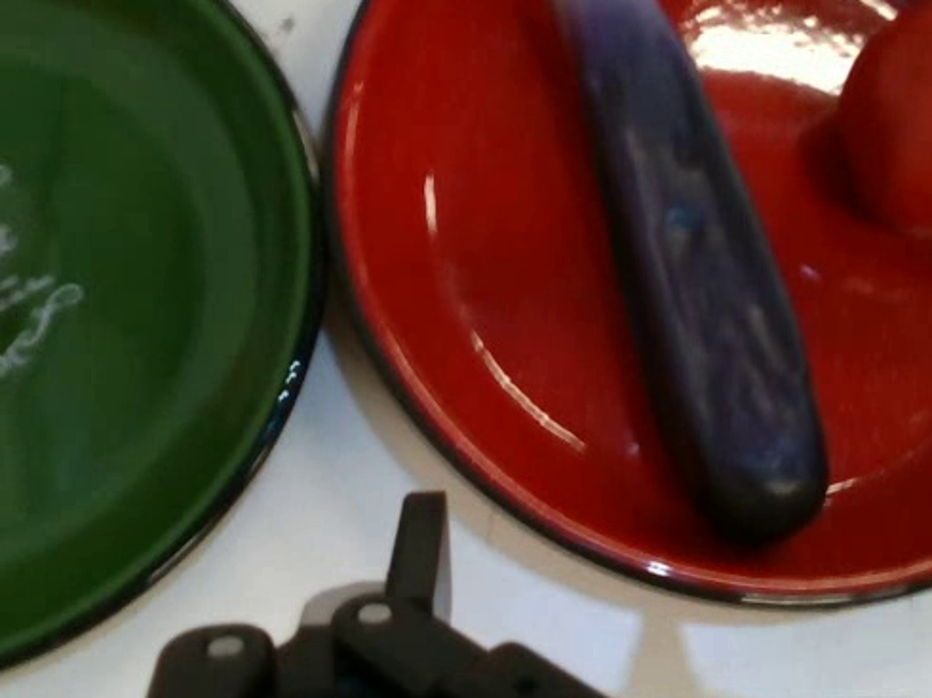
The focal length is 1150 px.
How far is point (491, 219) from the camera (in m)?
0.350
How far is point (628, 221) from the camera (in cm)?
32.6
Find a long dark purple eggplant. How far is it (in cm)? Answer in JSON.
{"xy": [712, 314], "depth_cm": 31.0}
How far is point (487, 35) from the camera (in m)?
0.365
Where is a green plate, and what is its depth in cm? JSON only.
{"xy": [82, 109], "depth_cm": 35.4}
